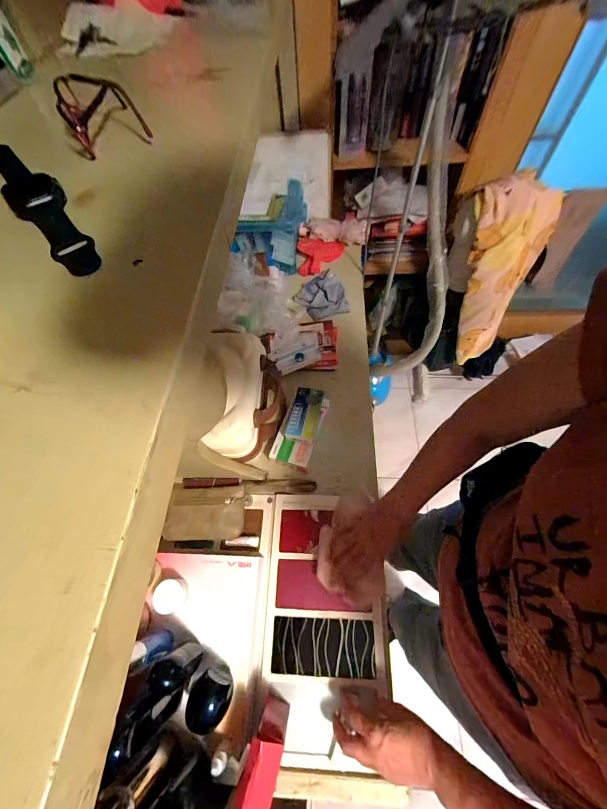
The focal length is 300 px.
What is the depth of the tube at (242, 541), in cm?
61.0
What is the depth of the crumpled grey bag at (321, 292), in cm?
94.3
